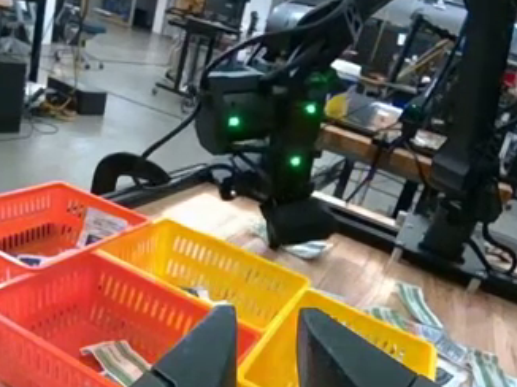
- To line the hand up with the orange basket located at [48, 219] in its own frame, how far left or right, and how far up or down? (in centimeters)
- 18.2 cm left, then 8.7 cm down
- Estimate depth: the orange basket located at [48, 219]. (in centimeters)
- about 50.1 cm
